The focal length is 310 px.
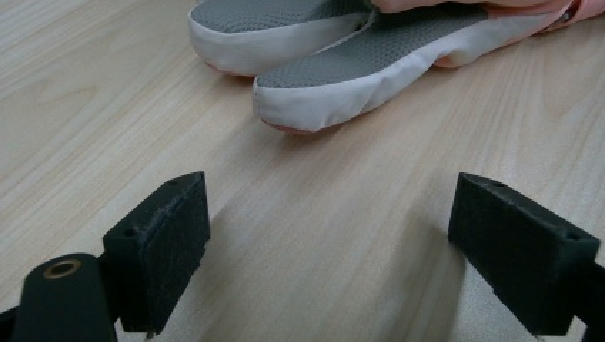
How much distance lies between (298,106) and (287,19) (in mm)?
39

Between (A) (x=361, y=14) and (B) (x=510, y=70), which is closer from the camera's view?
(A) (x=361, y=14)

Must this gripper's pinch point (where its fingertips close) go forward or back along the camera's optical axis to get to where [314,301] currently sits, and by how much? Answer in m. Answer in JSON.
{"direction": "back", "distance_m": 0.019}

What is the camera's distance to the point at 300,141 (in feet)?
0.394

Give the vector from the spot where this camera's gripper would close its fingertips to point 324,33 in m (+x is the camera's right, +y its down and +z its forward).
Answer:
(-0.002, -0.058, 0.002)

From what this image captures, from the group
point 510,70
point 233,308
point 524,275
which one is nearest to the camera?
point 524,275

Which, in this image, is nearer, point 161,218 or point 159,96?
point 161,218

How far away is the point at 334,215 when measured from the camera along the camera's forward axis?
0.348 feet

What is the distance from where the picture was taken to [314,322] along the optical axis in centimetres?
9.0

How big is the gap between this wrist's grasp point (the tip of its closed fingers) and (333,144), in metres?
0.018

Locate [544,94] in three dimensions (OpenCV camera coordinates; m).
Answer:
(0.105, -0.033, 0.132)

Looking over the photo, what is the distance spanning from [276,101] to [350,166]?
0.128ft

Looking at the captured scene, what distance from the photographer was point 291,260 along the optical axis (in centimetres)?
9.9

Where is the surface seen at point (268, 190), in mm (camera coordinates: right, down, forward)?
(-11, 7, 110)

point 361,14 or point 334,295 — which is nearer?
point 334,295

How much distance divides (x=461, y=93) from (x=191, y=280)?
0.421ft

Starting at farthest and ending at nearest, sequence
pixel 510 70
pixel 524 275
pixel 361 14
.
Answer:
pixel 510 70 → pixel 361 14 → pixel 524 275

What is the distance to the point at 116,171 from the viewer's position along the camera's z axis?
11.3 cm

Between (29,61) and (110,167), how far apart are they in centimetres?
7.6

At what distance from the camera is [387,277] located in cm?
9.6

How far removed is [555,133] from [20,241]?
7.84 inches

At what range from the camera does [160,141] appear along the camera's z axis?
4.71 inches

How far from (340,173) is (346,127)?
0.82 inches

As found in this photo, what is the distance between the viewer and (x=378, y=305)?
0.304ft

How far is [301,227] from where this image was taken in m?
0.104

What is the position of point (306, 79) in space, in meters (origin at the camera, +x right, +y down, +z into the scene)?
(0.002, -0.028, 0.095)

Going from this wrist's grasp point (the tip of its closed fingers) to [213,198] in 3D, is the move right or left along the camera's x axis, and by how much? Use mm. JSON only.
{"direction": "left", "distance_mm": 42}
